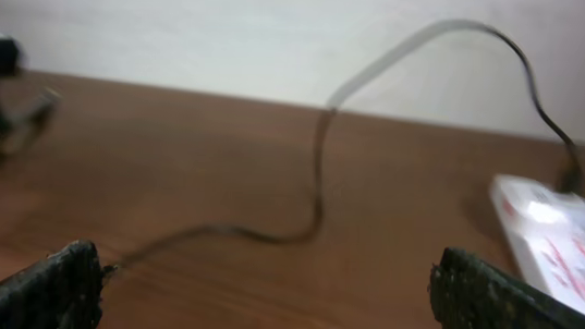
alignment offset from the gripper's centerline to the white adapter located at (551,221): right 24.4 cm, down 12.7 cm
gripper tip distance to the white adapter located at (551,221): 32.7 cm
